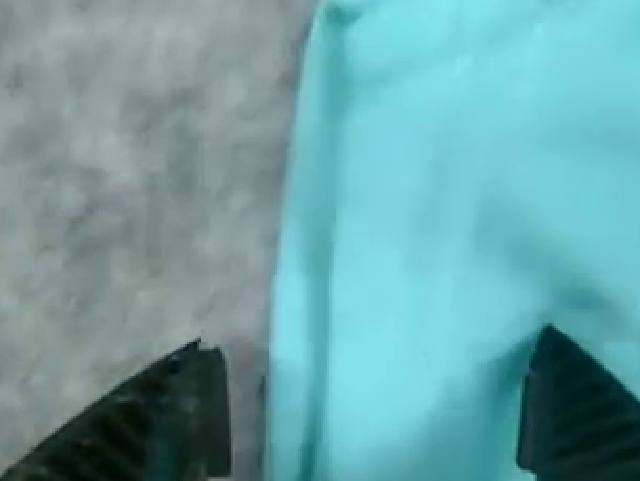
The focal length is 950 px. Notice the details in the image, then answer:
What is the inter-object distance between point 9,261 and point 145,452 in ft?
0.108

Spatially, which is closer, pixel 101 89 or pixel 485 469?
pixel 101 89

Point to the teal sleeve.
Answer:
[450,368]

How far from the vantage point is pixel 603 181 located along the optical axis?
0.121m

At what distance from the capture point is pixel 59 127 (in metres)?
0.113

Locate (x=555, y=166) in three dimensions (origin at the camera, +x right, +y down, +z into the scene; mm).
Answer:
(29, -9, 120)

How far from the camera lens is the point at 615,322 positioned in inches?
5.08

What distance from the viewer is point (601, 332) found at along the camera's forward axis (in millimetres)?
129

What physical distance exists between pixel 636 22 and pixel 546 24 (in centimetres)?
1.1

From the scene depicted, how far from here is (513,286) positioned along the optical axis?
126mm

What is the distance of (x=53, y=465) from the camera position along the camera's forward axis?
0.101 m

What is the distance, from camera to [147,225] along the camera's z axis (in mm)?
121

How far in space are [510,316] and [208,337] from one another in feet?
0.133

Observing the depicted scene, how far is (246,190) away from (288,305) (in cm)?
1.6

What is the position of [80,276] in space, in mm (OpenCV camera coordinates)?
(-31, 5, 123)

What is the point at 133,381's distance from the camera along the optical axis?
116 millimetres
